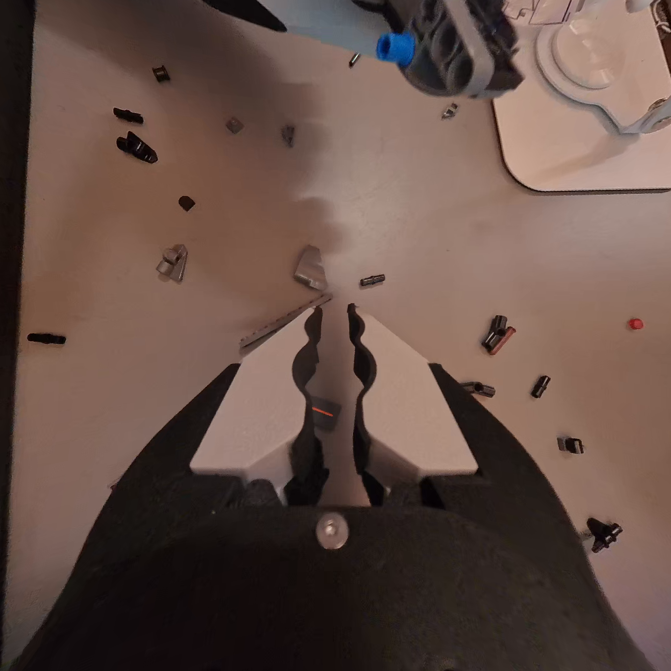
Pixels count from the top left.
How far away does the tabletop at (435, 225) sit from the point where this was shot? 8.0 in
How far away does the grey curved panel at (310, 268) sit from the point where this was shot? 7.0 in
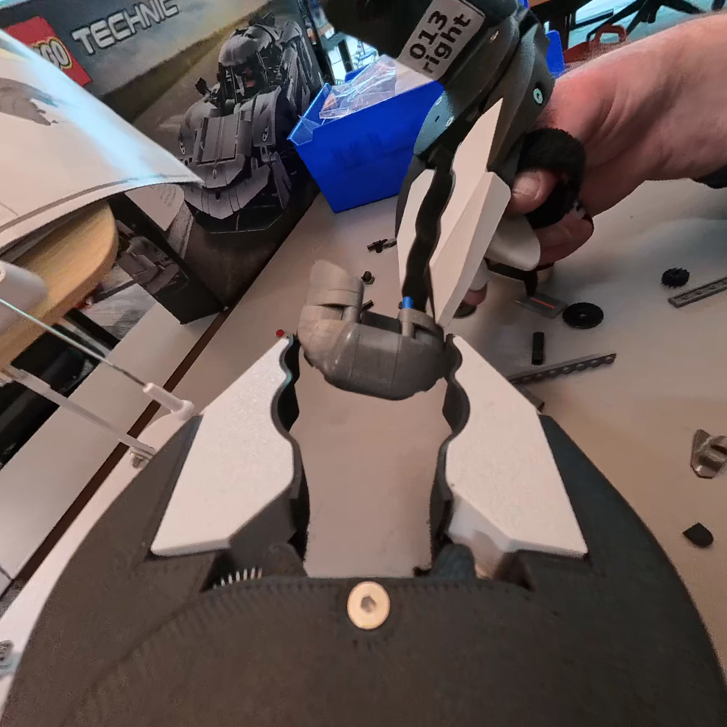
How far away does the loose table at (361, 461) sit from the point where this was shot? 8.8 in
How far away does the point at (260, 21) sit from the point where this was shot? 16.5 in
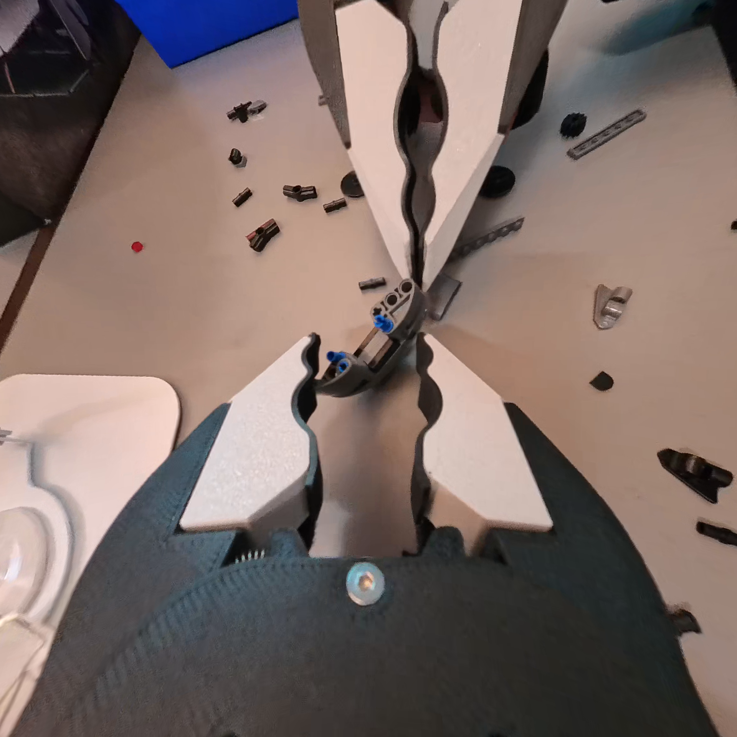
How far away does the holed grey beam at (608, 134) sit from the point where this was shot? 7.4 in
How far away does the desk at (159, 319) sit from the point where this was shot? 8.6 in
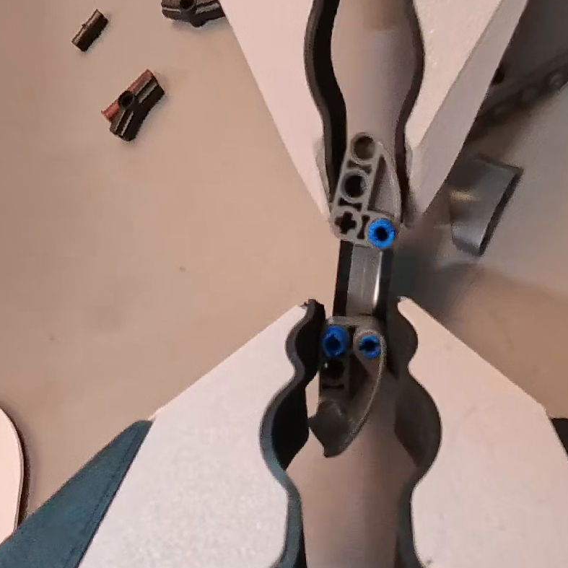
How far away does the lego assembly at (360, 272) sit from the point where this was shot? 5.4 in
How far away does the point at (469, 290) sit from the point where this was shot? 6.3 in
